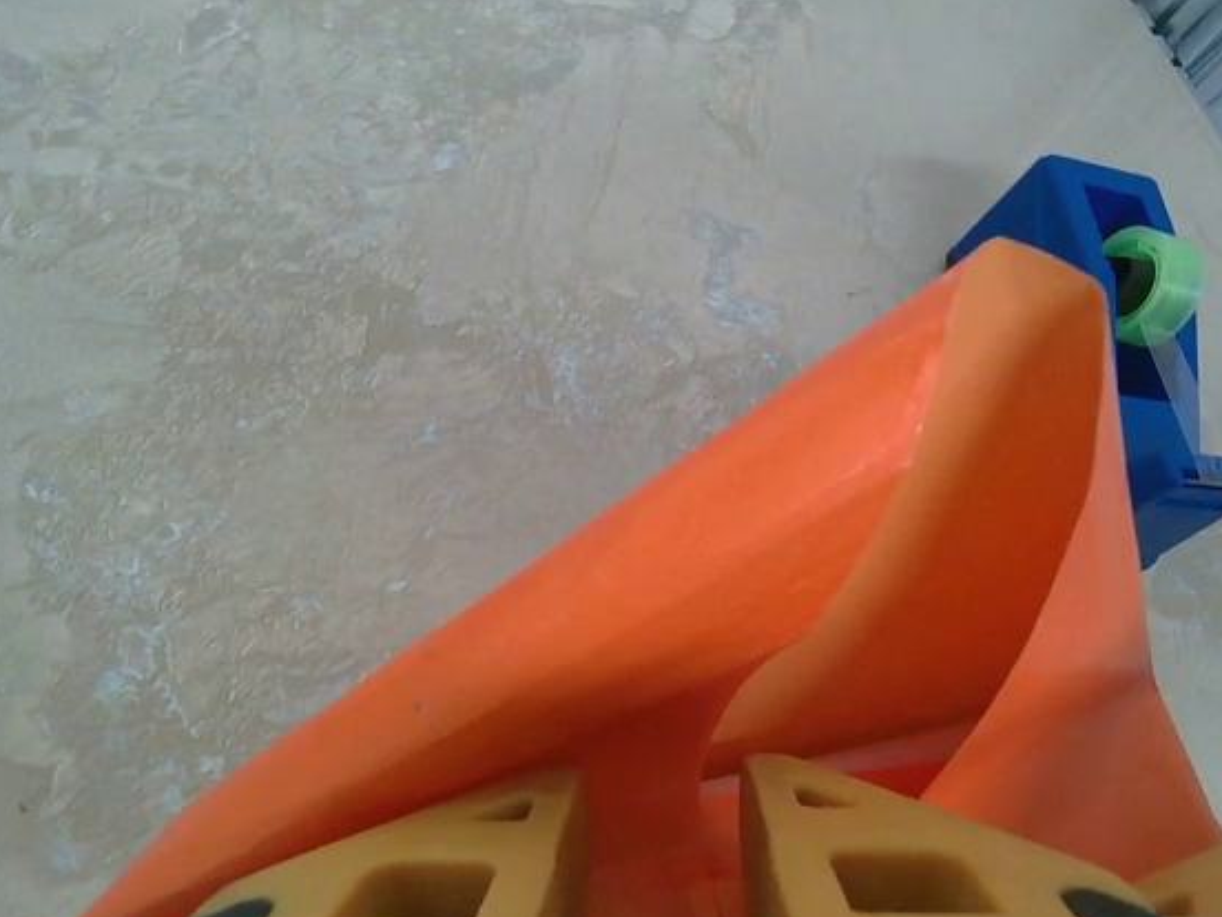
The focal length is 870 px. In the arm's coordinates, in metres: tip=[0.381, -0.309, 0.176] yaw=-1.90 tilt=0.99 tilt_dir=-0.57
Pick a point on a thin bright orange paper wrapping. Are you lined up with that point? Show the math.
Thin bright orange paper wrapping: pixel (884, 581)
Where the gripper would land if lowered vertically: (658, 796)
Gap right in the image ≈ 0.012 m
Gap up in the image ≈ 0.017 m
Image right, in the arm's axes = (cos(yaw), sin(yaw)) = (cos(-1.90), sin(-1.90)) = (-0.323, -0.946)
Image up, in the arm's axes = (-sin(yaw), cos(yaw)) = (0.946, -0.323)
Move = gap right × image right + gap up × image up = 0.012 × (-0.323, -0.946) + 0.017 × (0.946, -0.323) = (0.012, -0.017) m
Target = tip + move = (0.381, -0.309) + (0.012, -0.017) = (0.393, -0.326) m
Distance to move = √(0.012² + (-0.017)²) = 0.021 m
Lined up (within 0.02 m)? 0.021 ≥ 0.02, so no
